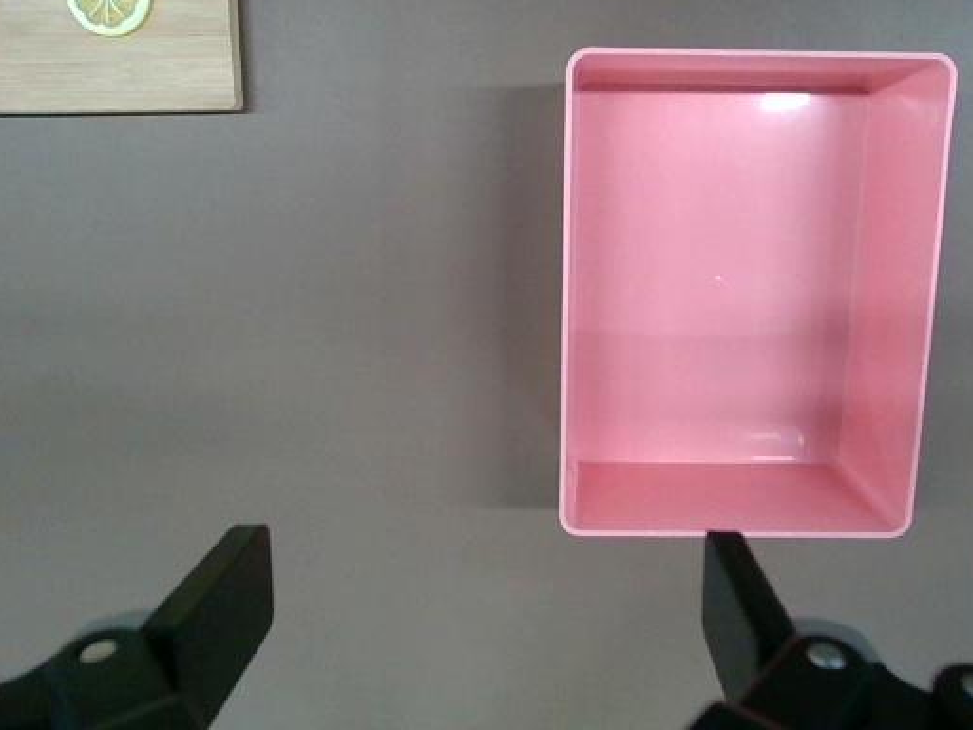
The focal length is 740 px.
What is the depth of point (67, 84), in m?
0.540
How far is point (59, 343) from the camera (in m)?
0.582
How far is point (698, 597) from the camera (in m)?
0.617
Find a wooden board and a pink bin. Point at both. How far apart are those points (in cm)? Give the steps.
Wooden board: pixel (40, 63), depth ≈ 53.7 cm
Pink bin: pixel (755, 192), depth ≈ 56.3 cm
Difference in the image plane ≈ 54.1 cm
Depth difference = 56.3 - 53.7 = 2.6 cm
Straight-line distance = √(difference in the image plane² + depth difference²) = √(54.1² + 2.6²) = 54.2 cm
